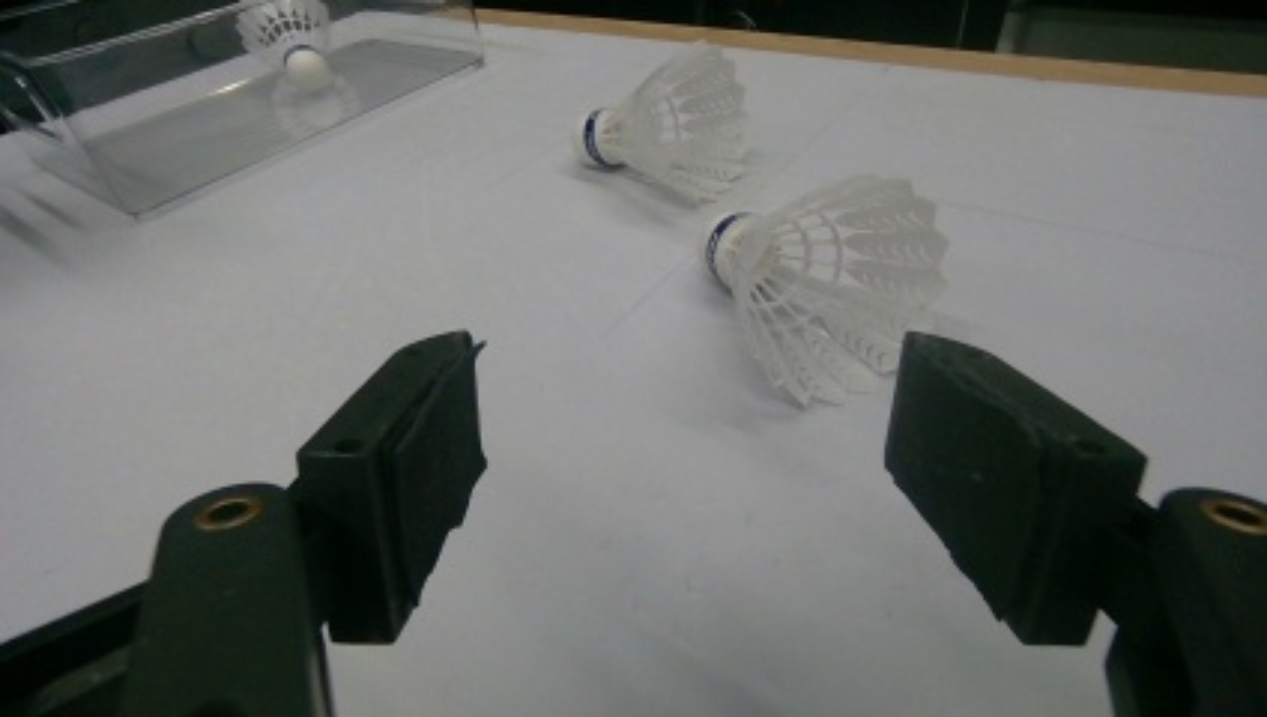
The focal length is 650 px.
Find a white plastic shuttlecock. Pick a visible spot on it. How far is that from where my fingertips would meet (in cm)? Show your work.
Where the fingertips would meet: pixel (683, 408), depth ≈ 11.2 cm
White plastic shuttlecock: pixel (282, 34), depth ≈ 33.2 cm
Forward = object depth - fingertip depth = 33.2 - 11.2 = 22.0 cm
Right of the fingertips ≈ -18.9 cm
Down from the fingertips ≈ -17.7 cm
Total distance = √(forward² + right² + down²) = √(22.0² + (-18.9)² + (-17.7)²) = 34.0 cm
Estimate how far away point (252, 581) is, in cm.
5.8
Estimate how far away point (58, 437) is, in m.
0.21
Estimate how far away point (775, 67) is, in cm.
39.4
